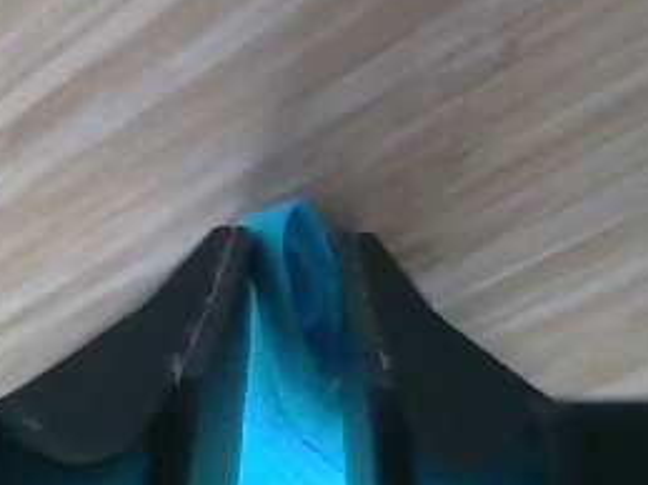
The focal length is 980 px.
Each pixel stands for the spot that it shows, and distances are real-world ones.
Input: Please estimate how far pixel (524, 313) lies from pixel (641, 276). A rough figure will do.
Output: 2 cm.
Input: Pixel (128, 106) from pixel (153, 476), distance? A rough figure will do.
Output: 8 cm.
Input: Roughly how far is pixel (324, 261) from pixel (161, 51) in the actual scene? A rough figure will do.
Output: 4 cm.
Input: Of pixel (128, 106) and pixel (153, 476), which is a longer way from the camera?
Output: Pixel (128, 106).
